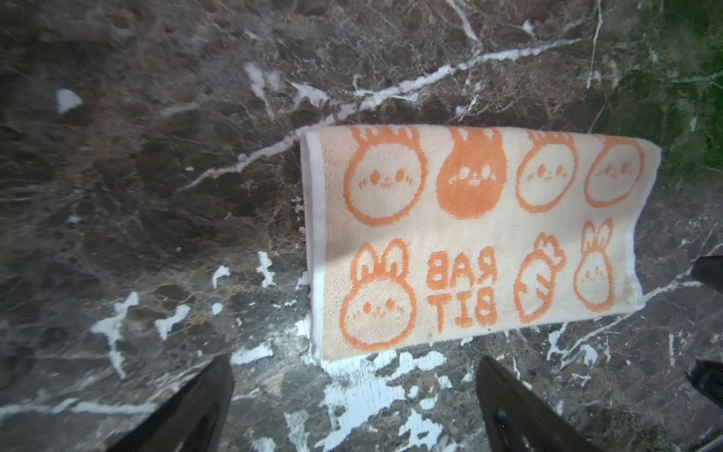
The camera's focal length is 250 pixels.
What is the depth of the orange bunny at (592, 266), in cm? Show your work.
Actual span ≈ 6.4 cm
Endpoints: (592, 223), (594, 311)
Span in the image = √((594 − 592)² + (311 − 223)²) = 88 px
Distance from the camera = focal length × actual span / span in the image = 250 × 6.4 / 88 = 18.2 cm
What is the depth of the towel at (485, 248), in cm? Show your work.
Actual span ≈ 12.8 cm
Endpoints: (479, 128), (490, 332)
Span in the image = √((490 − 479)² + (332 − 128)²) = 204 px
Distance from the camera = focal length × actual span / span in the image = 250 × 12.8 / 204 = 15.7 cm
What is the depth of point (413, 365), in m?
0.19
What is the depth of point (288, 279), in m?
0.15
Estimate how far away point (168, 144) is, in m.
0.13
